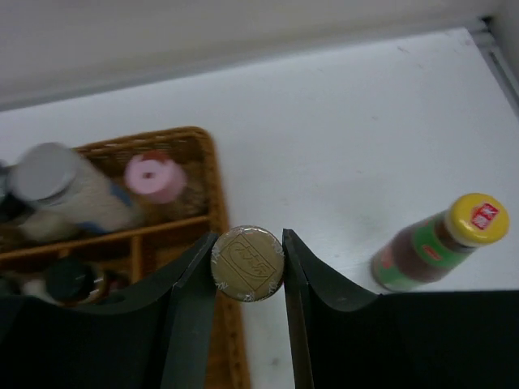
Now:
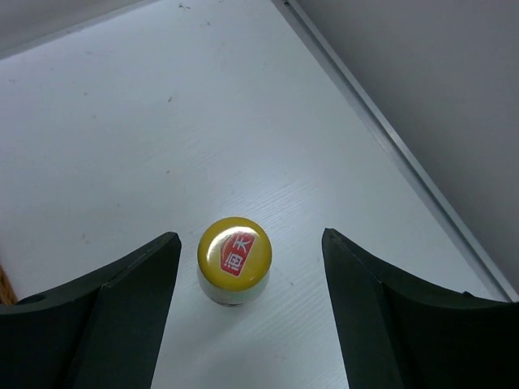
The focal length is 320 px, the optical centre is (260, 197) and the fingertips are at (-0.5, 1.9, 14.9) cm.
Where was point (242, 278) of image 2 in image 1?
[485, 233]
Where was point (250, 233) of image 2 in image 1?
[495, 207]
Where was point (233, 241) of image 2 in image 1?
[481, 208]
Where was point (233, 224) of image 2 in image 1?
[481, 199]
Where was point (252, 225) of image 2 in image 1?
[497, 203]
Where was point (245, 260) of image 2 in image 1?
[489, 222]
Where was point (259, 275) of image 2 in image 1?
[498, 235]
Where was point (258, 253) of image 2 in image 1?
[500, 221]
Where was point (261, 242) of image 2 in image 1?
[503, 215]
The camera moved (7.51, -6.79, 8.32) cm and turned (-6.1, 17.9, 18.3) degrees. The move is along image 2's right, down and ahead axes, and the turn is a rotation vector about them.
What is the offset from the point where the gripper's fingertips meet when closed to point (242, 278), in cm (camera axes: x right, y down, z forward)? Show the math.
Same point in image 1: (485, 233)
Lens distortion: small
Without the rotation = (485, 233) rotated by (6.1, -17.9, -18.3) degrees = (356, 149)
Shift in y = 149 - 278 = -129 px
Pixels from centre = 149 - 197 = -48 px
Depth = (focal length * move down - pixels from centre * move ahead) / shift = (320 * (-6.79) - (-48) * 8.32) / (-129) = (-2172.8 - (-399.36)) / (-129) = -1773.44 / (-129) = 13.7 cm
Right of the camera = (x - centre x) * depth / focal length = (242 - 260) * 13.7 / 320 = -0.8 cm
Down from the camera = (y - centre y) * depth / focal length = (278 - 197) * 13.7 / 320 = 3.5 cm
Offset = (right, down, depth) - fingertips = (-0.8, 3.5, 13.7) - (-0.5, 1.9, 14.9) = (-0.3, 1.6, -1.2) cm
Would closing now pinch that exact spot? yes
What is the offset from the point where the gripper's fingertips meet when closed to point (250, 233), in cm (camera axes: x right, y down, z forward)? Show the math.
Same point in image 1: (495, 207)
Lens distortion: small
Without the rotation = (495, 207) rotated by (6.1, -17.9, -18.3) degrees = (357, 125)
Shift in y = 125 - 233 = -108 px
Pixels from centre = 125 - 197 = -72 px
Depth = (focal length * move down - pixels from centre * move ahead) / shift = (320 * (-6.79) - (-72) * 8.32) / (-108) = (-2172.8 - (-599.04)) / (-108) = -1573.76 / (-108) = 14.6 cm
Right of the camera = (x - centre x) * depth / focal length = (250 - 260) * 14.6 / 320 = -0.5 cm
Down from the camera = (y - centre y) * depth / focal length = (233 - 197) * 14.6 / 320 = 1.6 cm
Offset = (right, down, depth) - fingertips = (-0.5, 1.6, 14.6) - (-0.5, 1.9, 14.9) = (0.0, -0.3, -0.3) cm
Would closing now pinch that exact spot? yes
